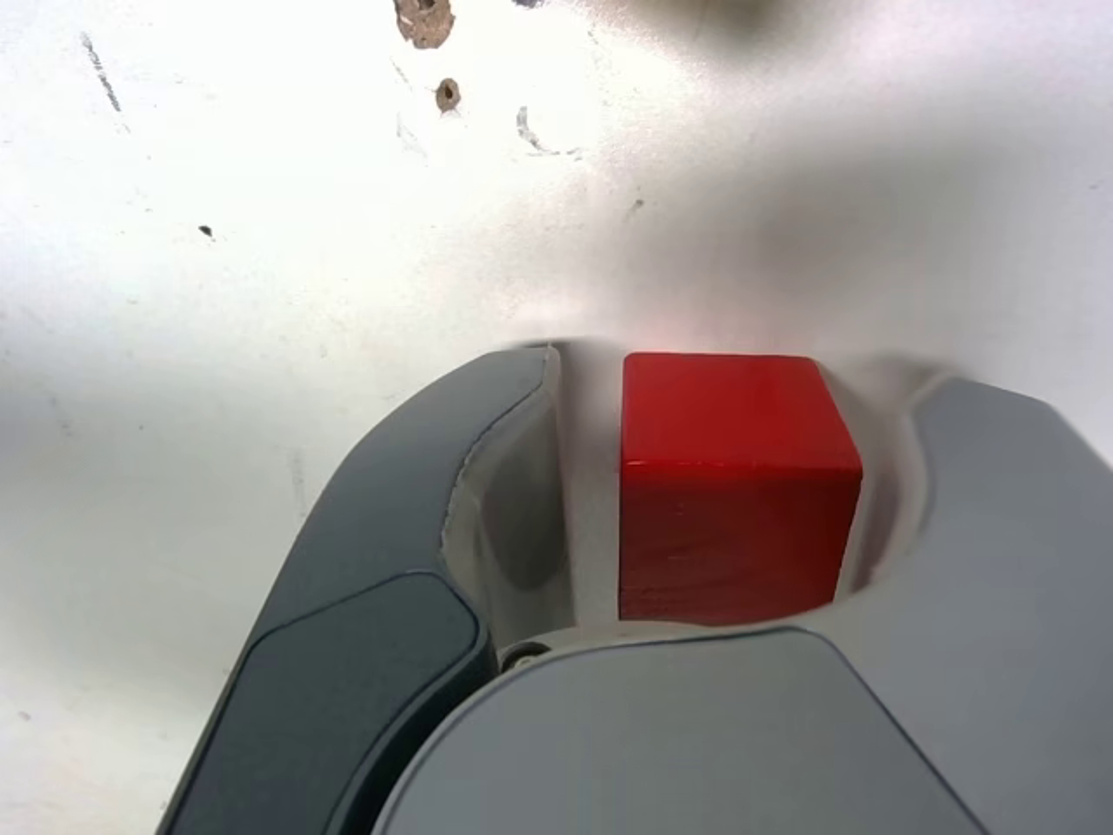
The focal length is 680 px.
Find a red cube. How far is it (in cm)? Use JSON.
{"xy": [739, 456], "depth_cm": 11.5}
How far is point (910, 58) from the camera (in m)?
0.114
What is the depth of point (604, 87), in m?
0.121
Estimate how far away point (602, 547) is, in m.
0.176
